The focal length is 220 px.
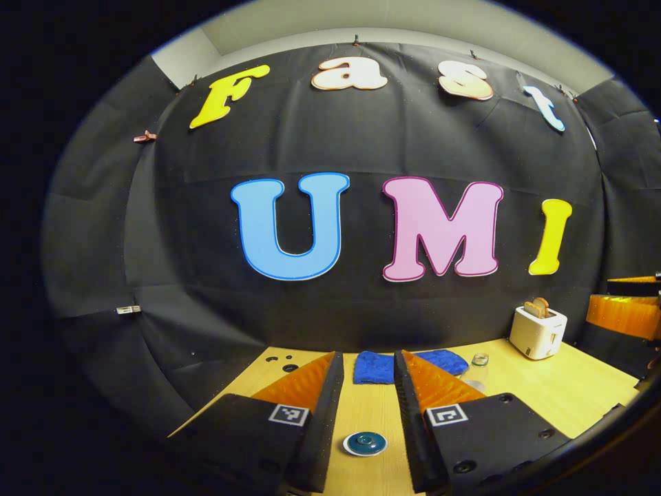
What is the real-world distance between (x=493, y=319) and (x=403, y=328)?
12.58 inches

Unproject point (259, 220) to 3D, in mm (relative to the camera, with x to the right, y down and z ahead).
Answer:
(-198, -87, 581)

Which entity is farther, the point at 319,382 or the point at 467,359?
the point at 467,359

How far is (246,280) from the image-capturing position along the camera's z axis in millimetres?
632

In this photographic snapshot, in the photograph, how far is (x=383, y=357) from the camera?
615 millimetres

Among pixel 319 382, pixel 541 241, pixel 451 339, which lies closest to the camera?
pixel 319 382

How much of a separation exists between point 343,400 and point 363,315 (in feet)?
0.963

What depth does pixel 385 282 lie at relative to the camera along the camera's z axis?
0.573m

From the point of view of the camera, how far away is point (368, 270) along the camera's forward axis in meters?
0.576

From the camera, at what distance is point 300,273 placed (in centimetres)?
59.2

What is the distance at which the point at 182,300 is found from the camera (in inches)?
25.29

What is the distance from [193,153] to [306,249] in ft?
1.807

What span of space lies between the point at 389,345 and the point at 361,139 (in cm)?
72.2

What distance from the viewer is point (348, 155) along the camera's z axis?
0.533 meters

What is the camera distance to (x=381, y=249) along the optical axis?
1.837 ft

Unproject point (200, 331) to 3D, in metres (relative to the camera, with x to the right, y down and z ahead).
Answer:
(-0.509, 0.346, 0.667)
